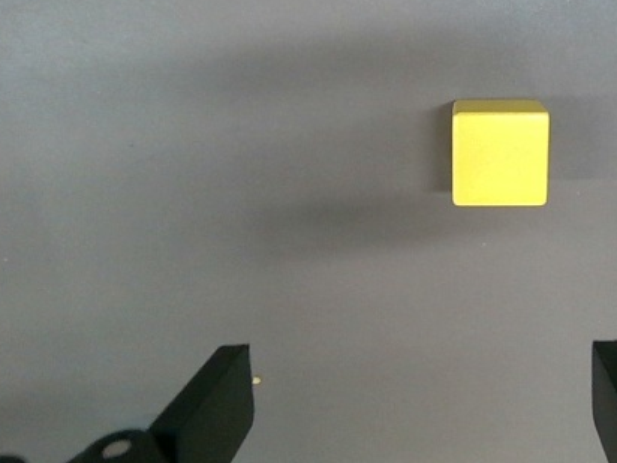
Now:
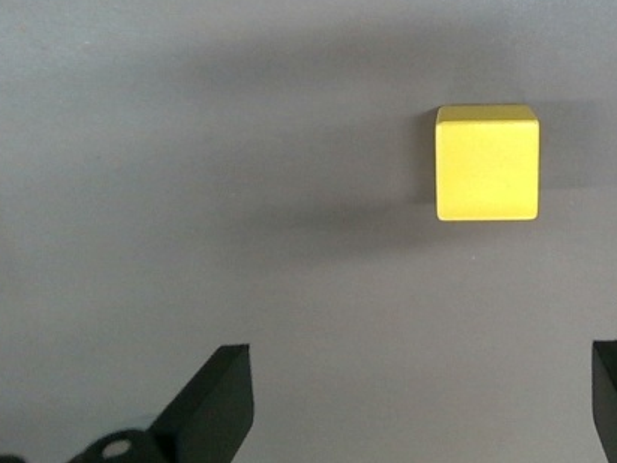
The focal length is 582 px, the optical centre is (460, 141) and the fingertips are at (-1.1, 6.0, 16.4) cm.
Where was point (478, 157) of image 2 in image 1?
[492, 147]
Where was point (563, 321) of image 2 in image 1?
[568, 306]
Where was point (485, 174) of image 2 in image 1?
[498, 163]
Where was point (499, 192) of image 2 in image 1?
[511, 180]
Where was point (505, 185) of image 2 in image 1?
[516, 173]
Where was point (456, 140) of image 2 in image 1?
[470, 130]
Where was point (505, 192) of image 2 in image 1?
[516, 180]
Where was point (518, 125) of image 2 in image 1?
[530, 116]
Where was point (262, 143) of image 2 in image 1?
[287, 133]
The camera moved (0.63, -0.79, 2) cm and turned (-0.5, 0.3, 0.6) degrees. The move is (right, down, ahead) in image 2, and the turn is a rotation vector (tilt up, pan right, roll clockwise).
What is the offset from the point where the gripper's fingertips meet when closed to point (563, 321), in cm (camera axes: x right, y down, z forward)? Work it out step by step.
In image 1: (568, 306)
Lens distortion: small
With the camera's turn undone = (568, 306) rotated by (0.5, -0.3, -0.6) degrees = (566, 299)
Shift in y = 299 - 321 = -22 px
Pixels from centre = 299 - 141 = 158 px
Depth = (focal length * move down - pixels from centre * move ahead) / shift = (582 * (-0.79) - 158 * 2) / (-22) = (-459.78 - 316) / (-22) = -775.78 / (-22) = 35.3 cm
Right of the camera = (x - centre x) * depth / focal length = (563 - 460) * 35.3 / 582 = 6.2 cm
Down from the camera = (y - centre y) * depth / focal length = (321 - 141) * 35.3 / 582 = 10.9 cm
Offset = (right, down, depth) - fingertips = (6.2, 10.9, 35.3) - (-1.1, 6.0, 16.4) = (7.3, 4.9, 18.9) cm
Would the fingertips close on that exact spot? no
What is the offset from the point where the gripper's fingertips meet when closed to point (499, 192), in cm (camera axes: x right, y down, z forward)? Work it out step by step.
In image 1: (511, 180)
Lens distortion: small
With the camera's turn undone = (511, 180) rotated by (0.5, -0.3, -0.6) degrees = (508, 174)
Shift in y = 174 - 192 = -18 px
Pixels from centre = 174 - 141 = 33 px
Depth = (focal length * move down - pixels from centre * move ahead) / shift = (582 * (-0.79) - 33 * 2) / (-18) = (-459.78 - 66) / (-18) = -525.78 / (-18) = 29.2 cm
Right of the camera = (x - centre x) * depth / focal length = (499 - 460) * 29.2 / 582 = 2.0 cm
Down from the camera = (y - centre y) * depth / focal length = (192 - 141) * 29.2 / 582 = 2.6 cm
Offset = (right, down, depth) - fingertips = (2.0, 2.6, 29.2) - (-1.1, 6.0, 16.4) = (3.1, -3.4, 12.8) cm
Would the fingertips close on that exact spot? no
